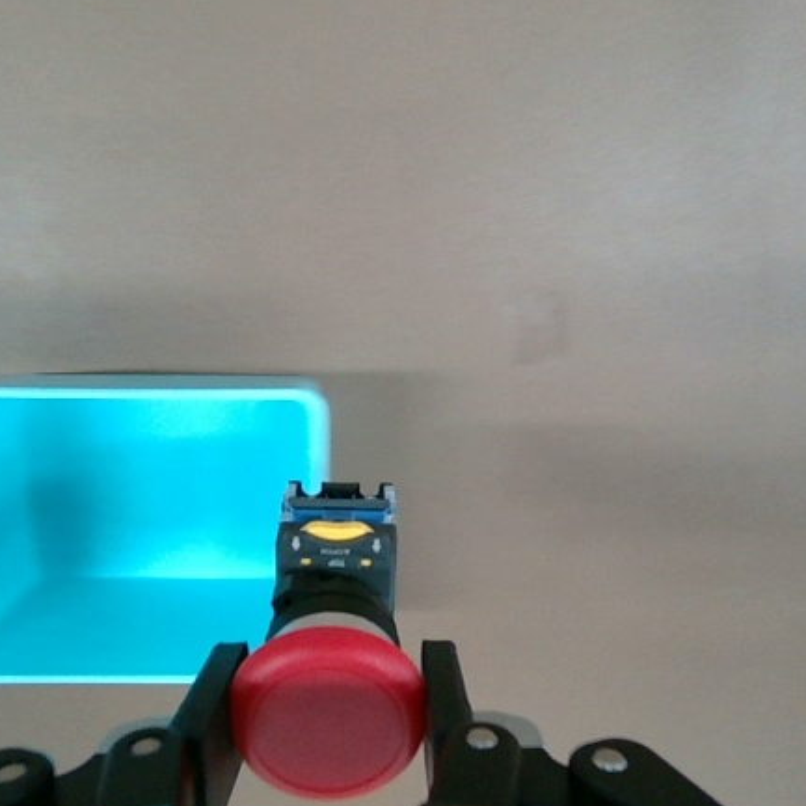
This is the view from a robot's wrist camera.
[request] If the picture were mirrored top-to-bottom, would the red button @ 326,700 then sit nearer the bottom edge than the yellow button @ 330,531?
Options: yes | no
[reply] no
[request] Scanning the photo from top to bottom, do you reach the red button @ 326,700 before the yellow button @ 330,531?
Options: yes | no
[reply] no
